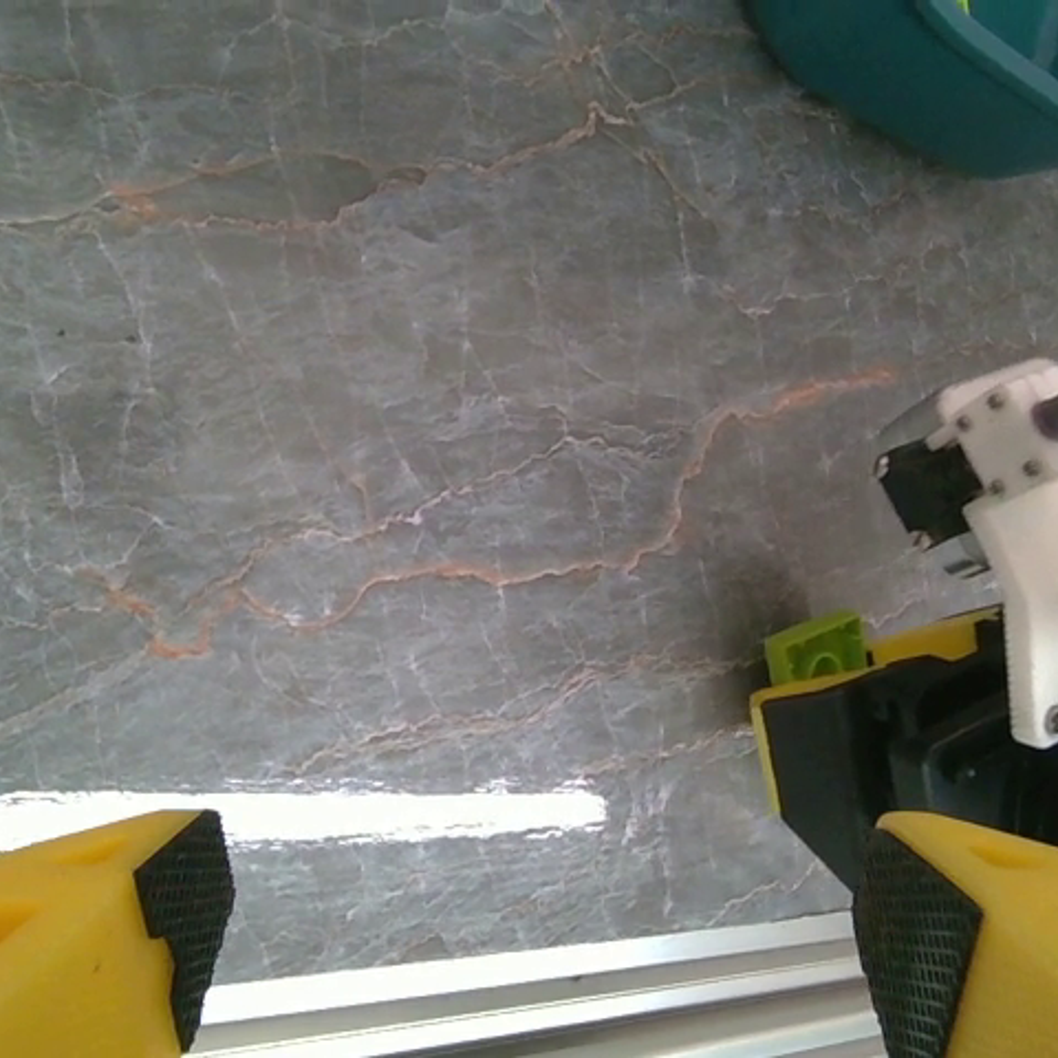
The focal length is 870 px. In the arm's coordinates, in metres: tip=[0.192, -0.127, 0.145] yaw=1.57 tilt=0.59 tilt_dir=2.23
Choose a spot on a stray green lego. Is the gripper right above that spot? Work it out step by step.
Stray green lego: at (829, 644)
Where the gripper would land: (287, 625)
Error right in the image ≈ 0.160 m
Error up in the image ≈ -0.020 m
Image right, in the arm's axes = (cos(yaw), sin(yaw)) = (cos(1.57), sin(1.57)) = (0.001, 1.000)
Image up, in the arm's axes = (-sin(yaw), cos(yaw)) = (-1.000, 0.001)
Move = error right × image right + error up × image up = 0.160 × (0.001, 1.000) + (-0.020) × (-1.000, 0.001) = (0.020, 0.160) m
Goal = tip + move = (0.192, -0.127) + (0.020, 0.160) = (0.212, 0.033) m
Distance to move = √(0.020² + 0.160²) = 0.161 m
Lined up (within 0.02 m)? 0.161 ≥ 0.02, so no
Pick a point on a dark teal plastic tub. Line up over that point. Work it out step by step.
Dark teal plastic tub: at (999, 87)
Where the gripper would land: (287, 625)
Error right in the image ≈ 0.175 m
Error up in the image ≈ 0.134 m
Image right, in the arm's axes = (cos(yaw), sin(yaw)) = (cos(1.57), sin(1.57)) = (0.001, 1.000)
Image up, in the arm's axes = (-sin(yaw), cos(yaw)) = (-1.000, 0.001)
Move = error right × image right + error up × image up = 0.175 × (0.001, 1.000) + 0.134 × (-1.000, 0.001) = (-0.134, 0.175) m
Goal = tip + move = (0.192, -0.127) + (-0.134, 0.175) = (0.058, 0.048) m
Distance to move = √((-0.134)² + 0.175²) = 0.220 m
Already lined up (within 0.02 m)? 0.220 ≥ 0.02, so no
